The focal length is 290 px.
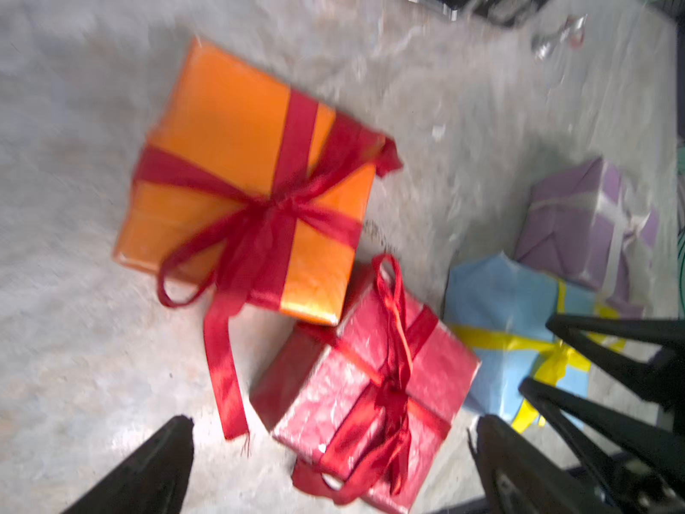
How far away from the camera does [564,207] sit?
1.137 feet

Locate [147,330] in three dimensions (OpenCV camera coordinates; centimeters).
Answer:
(-15.2, 5.4, 21.7)

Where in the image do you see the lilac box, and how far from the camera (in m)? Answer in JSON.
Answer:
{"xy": [572, 222], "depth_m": 0.332}

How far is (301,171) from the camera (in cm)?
18.7

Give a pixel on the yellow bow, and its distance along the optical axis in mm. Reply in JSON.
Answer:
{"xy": [557, 356], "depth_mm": 270}

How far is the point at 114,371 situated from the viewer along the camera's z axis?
8.19 inches

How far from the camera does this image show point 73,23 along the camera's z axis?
0.21 metres

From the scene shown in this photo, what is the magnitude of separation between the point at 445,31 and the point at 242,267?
36.4cm

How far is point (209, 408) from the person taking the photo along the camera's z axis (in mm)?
232

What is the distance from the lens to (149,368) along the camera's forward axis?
8.53 inches

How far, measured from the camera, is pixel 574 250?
318 mm

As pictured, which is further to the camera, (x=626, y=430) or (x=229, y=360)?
(x=229, y=360)

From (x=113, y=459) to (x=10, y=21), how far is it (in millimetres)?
300

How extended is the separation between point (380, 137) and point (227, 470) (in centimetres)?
27.8

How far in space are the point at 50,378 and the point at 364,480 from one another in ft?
0.76

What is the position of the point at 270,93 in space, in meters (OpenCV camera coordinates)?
(-0.046, -0.097, 0.183)

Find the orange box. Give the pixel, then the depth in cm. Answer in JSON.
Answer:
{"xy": [230, 146], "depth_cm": 17.2}

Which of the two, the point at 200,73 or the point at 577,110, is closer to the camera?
the point at 200,73

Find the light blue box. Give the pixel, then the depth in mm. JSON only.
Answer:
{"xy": [501, 308], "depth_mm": 265}

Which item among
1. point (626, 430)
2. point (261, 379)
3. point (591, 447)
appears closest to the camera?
point (626, 430)

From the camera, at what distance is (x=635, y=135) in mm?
512

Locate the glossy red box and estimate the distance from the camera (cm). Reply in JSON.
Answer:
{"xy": [310, 392], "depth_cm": 19.0}

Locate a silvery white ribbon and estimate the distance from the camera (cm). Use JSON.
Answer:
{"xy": [613, 209], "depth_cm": 33.4}
